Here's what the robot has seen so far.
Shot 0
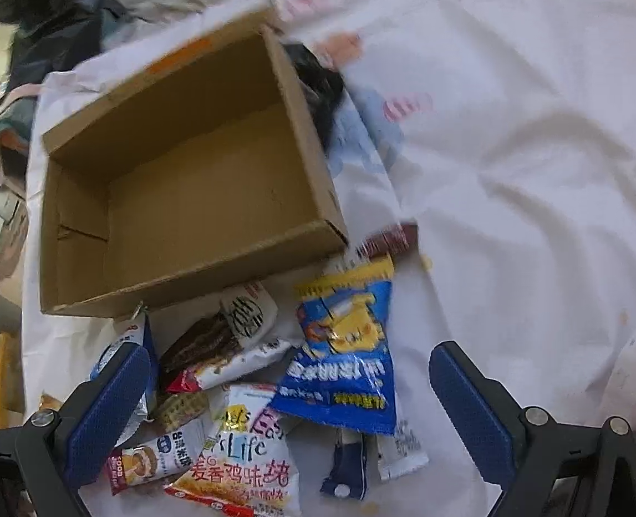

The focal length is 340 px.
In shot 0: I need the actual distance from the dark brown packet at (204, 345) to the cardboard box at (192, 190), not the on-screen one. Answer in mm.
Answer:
164
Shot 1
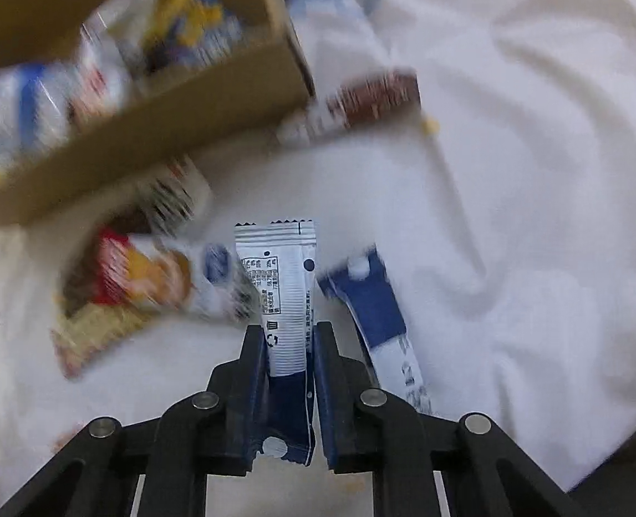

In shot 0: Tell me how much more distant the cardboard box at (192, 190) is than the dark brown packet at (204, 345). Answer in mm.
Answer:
67
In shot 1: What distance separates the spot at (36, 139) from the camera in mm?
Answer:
151
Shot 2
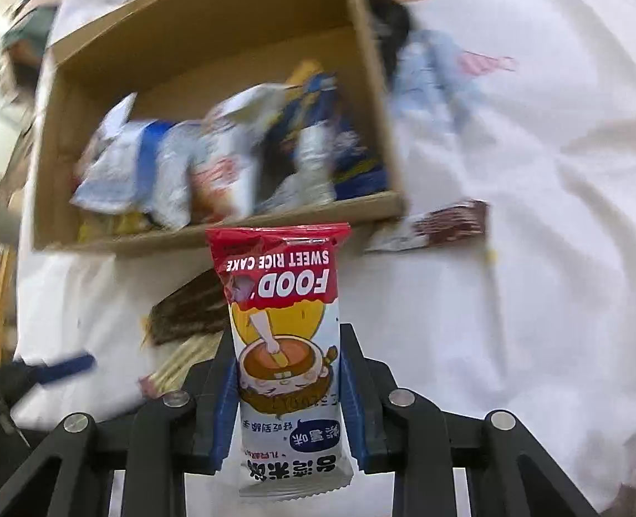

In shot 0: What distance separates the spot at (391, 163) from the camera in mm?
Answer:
292
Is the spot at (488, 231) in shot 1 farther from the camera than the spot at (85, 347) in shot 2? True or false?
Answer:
False
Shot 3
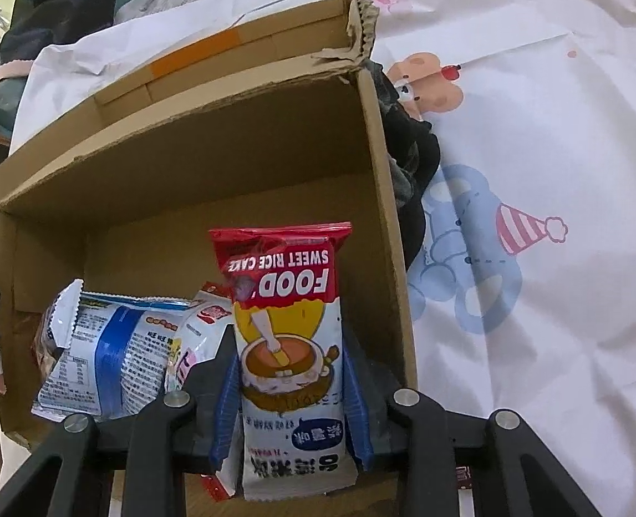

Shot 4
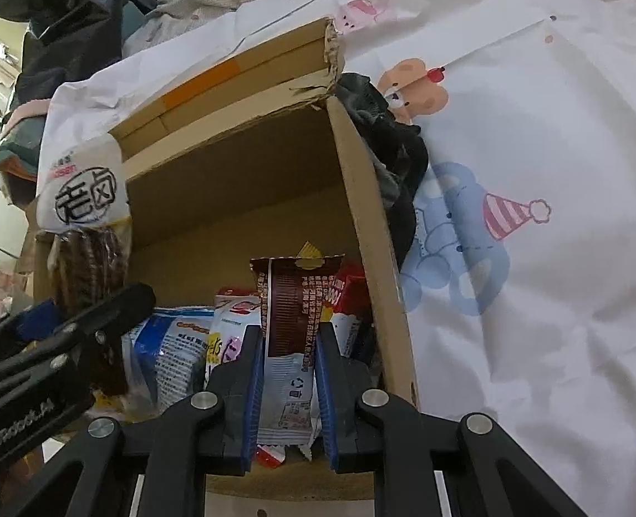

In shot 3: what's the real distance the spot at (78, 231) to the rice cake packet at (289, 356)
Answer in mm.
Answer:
271
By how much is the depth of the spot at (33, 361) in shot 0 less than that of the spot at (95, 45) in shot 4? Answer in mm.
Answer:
146
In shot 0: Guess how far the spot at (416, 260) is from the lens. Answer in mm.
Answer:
244
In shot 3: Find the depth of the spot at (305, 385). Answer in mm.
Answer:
97
